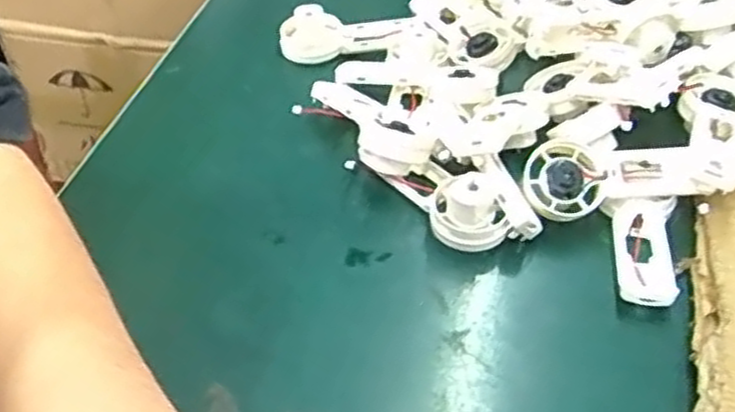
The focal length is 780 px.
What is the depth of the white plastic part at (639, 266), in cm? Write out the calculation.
Endpoints: (639, 198), (639, 305)
Real span: about 5.1 cm
Span in the image = 305 - 198 = 107 px
Depth = focal length * real span / span in the image = 780 * 5.1 / 107 = 37.2 cm
